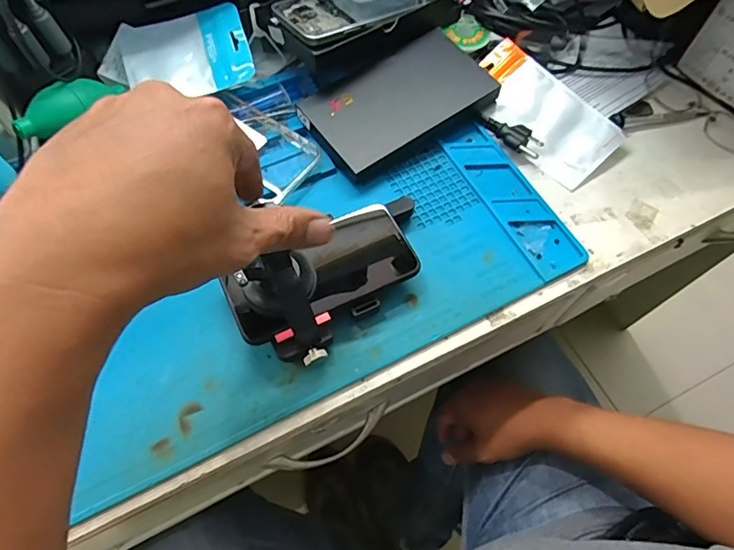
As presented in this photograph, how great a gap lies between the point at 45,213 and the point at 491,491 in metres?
0.526

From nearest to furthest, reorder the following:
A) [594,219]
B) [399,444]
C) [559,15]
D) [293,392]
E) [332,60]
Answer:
1. [293,392]
2. [594,219]
3. [332,60]
4. [559,15]
5. [399,444]

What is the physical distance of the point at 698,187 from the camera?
0.464 m

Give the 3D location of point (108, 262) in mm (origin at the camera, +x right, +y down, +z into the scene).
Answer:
(-92, -4, 173)

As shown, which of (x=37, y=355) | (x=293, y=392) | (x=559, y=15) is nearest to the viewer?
(x=37, y=355)

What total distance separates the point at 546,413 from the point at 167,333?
364 millimetres

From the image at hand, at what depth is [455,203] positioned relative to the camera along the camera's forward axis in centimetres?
44.9

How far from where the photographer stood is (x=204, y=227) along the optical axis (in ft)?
0.668

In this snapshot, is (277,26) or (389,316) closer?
(389,316)

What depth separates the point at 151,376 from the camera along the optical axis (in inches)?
14.70

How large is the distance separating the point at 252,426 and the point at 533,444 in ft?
0.955

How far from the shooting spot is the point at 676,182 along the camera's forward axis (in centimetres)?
46.7

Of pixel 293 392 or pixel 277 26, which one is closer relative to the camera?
pixel 293 392

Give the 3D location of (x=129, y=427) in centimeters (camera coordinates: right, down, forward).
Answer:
(-17.1, 11.0, 35.1)

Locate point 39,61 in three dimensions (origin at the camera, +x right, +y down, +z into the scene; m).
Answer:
(-0.288, -0.187, 0.429)

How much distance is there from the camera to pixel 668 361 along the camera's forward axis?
1333mm

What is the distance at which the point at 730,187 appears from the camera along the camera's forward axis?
461 mm

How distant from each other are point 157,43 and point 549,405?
1.761ft

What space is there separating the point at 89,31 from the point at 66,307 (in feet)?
1.419

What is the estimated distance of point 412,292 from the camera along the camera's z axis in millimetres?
406

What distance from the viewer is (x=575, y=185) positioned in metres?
0.466

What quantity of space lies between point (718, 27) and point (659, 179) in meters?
0.170

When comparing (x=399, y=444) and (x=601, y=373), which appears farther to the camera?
(x=601, y=373)
